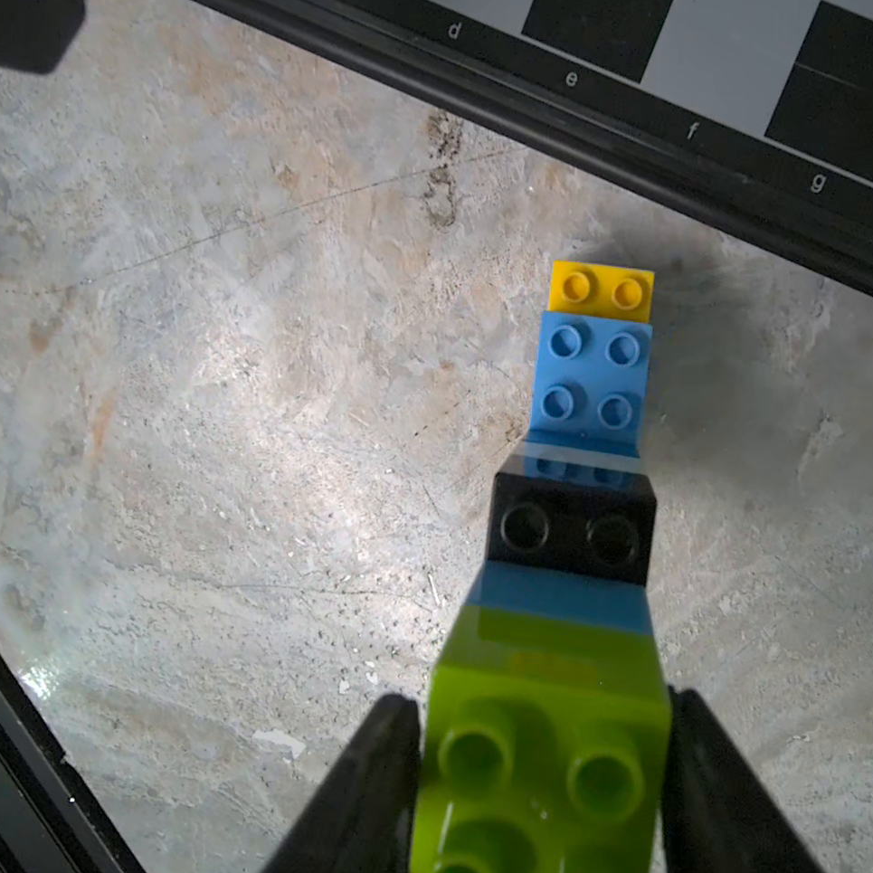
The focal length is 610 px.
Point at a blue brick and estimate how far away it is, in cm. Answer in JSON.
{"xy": [592, 368], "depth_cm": 16.3}
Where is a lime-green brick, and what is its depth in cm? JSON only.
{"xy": [549, 718], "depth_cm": 8.3}
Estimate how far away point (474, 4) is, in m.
0.184
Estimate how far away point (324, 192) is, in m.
0.235
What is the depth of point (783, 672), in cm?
23.4
